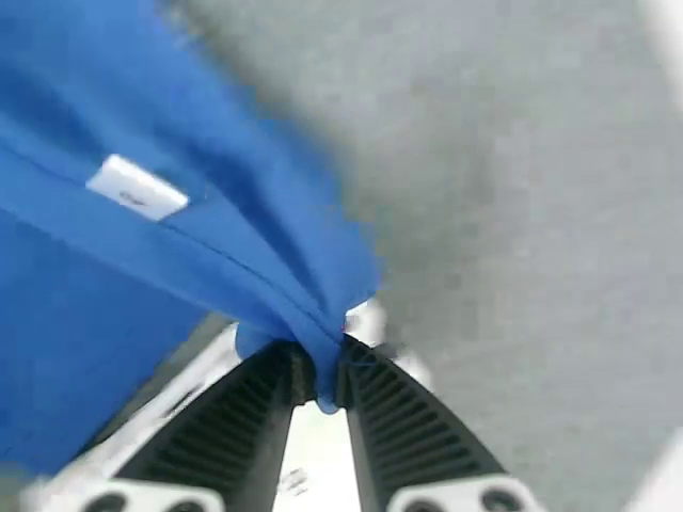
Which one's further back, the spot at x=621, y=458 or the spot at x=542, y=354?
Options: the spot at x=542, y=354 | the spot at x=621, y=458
the spot at x=621, y=458

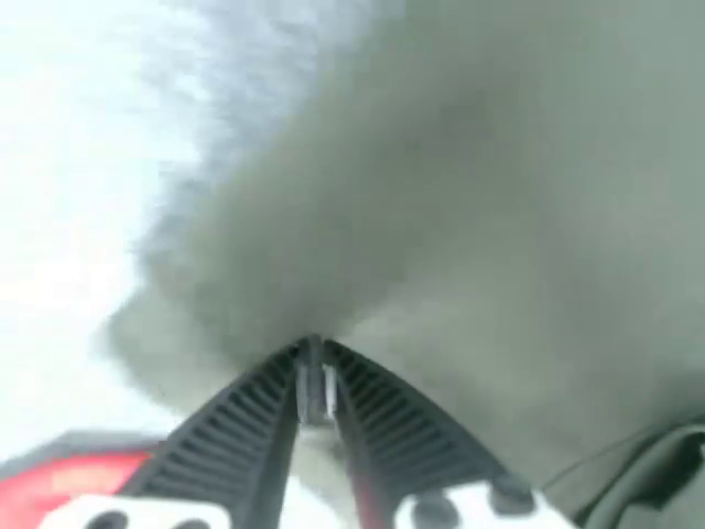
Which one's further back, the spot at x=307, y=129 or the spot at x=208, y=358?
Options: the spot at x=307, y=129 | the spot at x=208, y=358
the spot at x=208, y=358

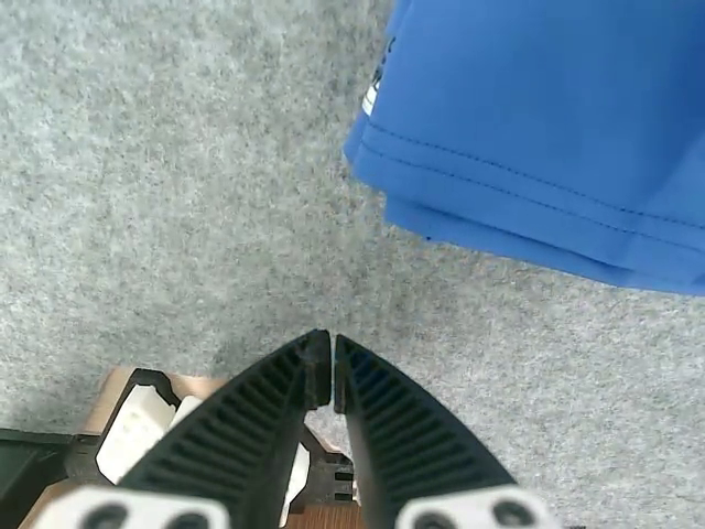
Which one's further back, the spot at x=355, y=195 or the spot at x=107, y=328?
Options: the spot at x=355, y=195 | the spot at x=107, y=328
the spot at x=107, y=328

